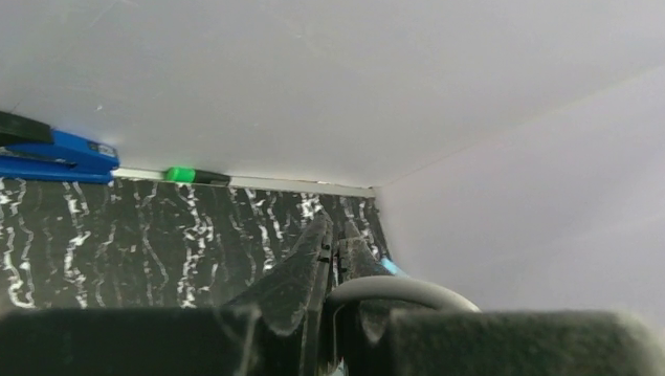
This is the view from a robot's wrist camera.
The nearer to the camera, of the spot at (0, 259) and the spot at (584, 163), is the spot at (0, 259).
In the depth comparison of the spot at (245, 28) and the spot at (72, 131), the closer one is the spot at (245, 28).
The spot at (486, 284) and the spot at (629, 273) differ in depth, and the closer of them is the spot at (629, 273).
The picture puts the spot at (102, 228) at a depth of 51.8 cm.
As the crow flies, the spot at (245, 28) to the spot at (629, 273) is 78.0 cm.
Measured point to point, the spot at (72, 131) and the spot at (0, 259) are 14.2 cm apart.
